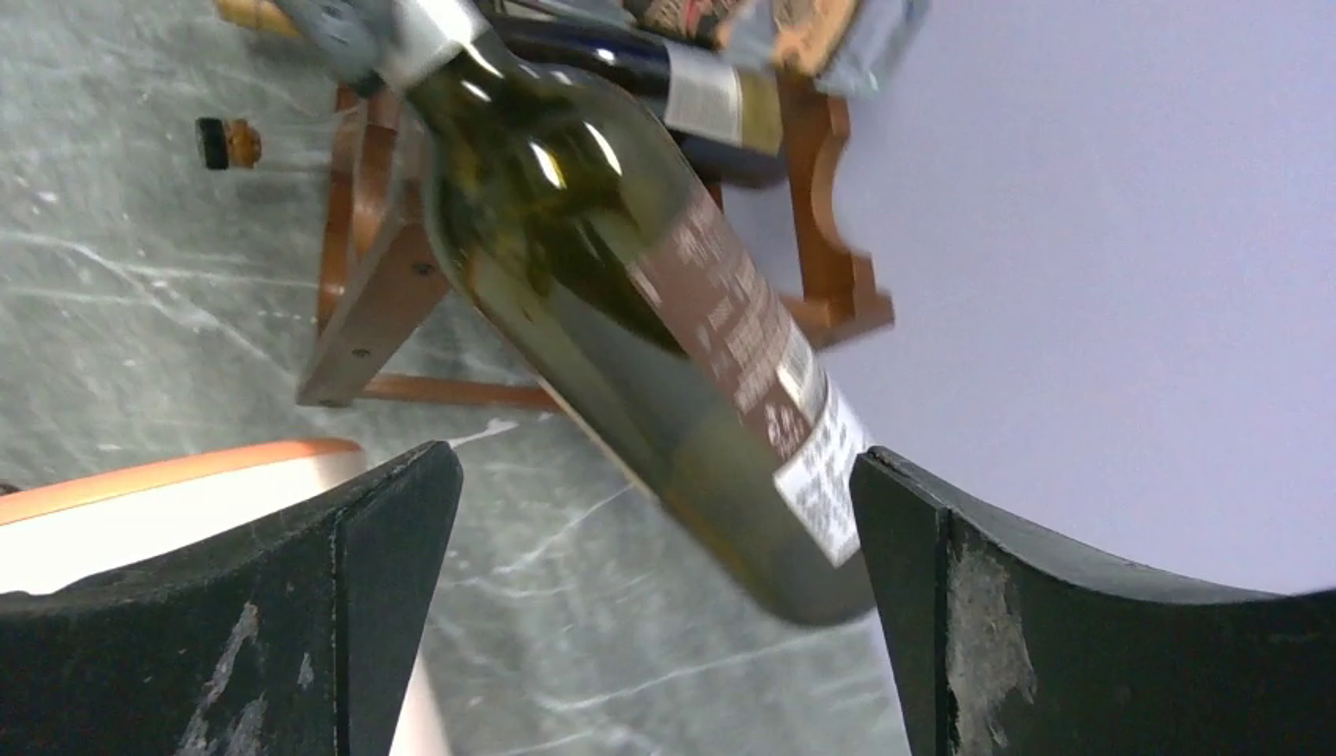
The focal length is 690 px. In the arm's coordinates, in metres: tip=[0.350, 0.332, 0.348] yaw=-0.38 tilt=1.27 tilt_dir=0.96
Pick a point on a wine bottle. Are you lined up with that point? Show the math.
Wine bottle: at (586, 244)
Where the gripper would land if lowered vertically: (344, 552)
Offset right in the picture ≈ -0.013 m (measured parallel to the ground, though from here the point appears right of the landing spot)
Offset up in the picture ≈ 0.054 m
Picture right, in the arm's axes = (cos(yaw), sin(yaw)) = (cos(-0.38), sin(-0.38)) = (0.929, -0.371)
Picture up, in the arm's axes = (-sin(yaw), cos(yaw)) = (0.371, 0.929)
Move = offset right * picture right + offset up * picture up = -0.013 * (0.929, -0.371) + 0.054 * (0.371, 0.929) = (0.008, 0.055) m
Target = tip + move = (0.350, 0.332) + (0.008, 0.055) = (0.358, 0.387) m
Distance to move = sqrt(0.008^2 + 0.055^2) = 0.056 m
Lined up (within 0.02 m)? 0.056 >= 0.02, so no
